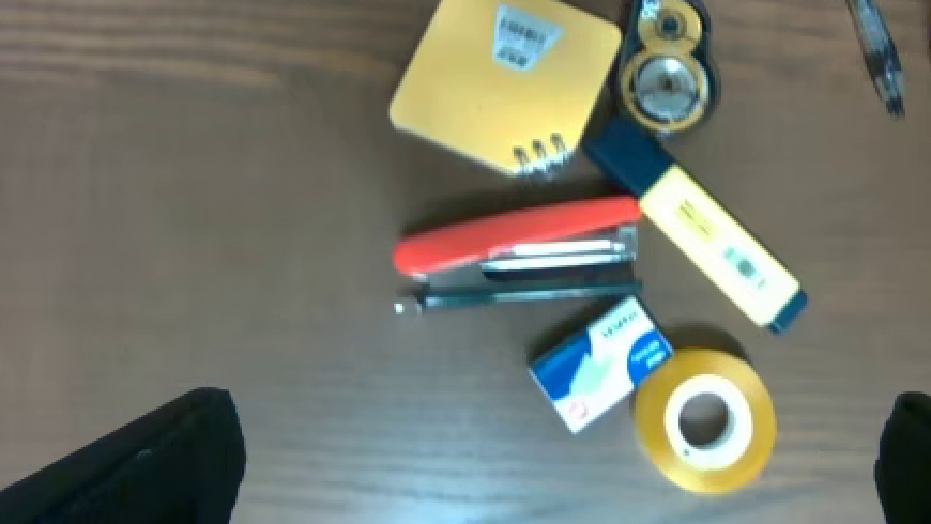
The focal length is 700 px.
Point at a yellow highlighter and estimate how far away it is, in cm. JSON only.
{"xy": [685, 212], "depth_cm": 29.5}
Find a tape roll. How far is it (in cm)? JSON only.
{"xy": [718, 467], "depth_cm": 27.6}
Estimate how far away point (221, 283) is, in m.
0.291
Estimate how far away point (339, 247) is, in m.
0.297
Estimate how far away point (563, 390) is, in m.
0.280
